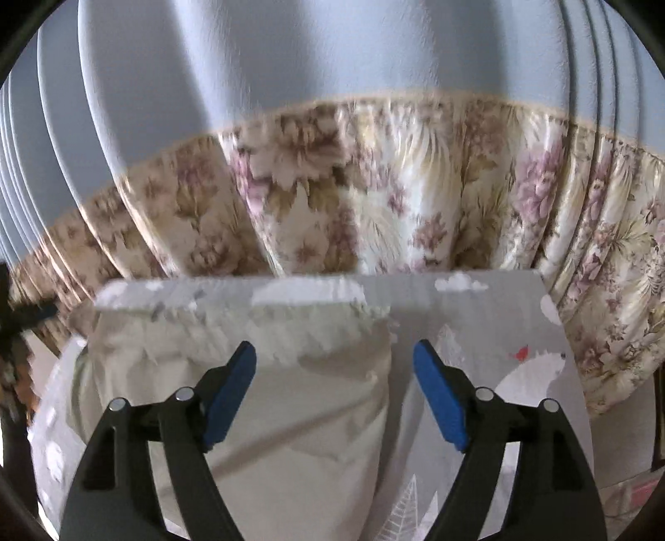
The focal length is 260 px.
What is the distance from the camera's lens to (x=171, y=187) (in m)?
0.386

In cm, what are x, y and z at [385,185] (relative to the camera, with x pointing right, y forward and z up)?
(7.6, 35.2, 12.8)

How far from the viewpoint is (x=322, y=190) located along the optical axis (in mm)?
417

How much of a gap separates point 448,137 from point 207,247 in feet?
1.564

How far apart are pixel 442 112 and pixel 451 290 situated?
0.230 m

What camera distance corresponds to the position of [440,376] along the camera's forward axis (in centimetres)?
8.2

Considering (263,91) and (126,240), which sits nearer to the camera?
(263,91)

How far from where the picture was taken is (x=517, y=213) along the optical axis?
0.967 ft

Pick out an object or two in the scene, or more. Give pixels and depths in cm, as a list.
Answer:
- cream garment (258,416): 22.2 cm

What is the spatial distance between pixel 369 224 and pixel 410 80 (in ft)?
0.854

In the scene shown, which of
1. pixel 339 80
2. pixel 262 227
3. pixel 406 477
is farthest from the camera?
pixel 262 227

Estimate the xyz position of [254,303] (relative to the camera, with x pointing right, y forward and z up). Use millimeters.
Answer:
(-121, 383, -45)

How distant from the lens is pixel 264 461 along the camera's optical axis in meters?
0.189

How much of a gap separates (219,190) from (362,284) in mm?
340

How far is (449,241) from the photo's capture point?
355 millimetres

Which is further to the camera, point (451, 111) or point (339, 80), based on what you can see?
point (339, 80)

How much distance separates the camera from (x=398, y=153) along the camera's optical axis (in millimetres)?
292

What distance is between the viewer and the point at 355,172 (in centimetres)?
38.6
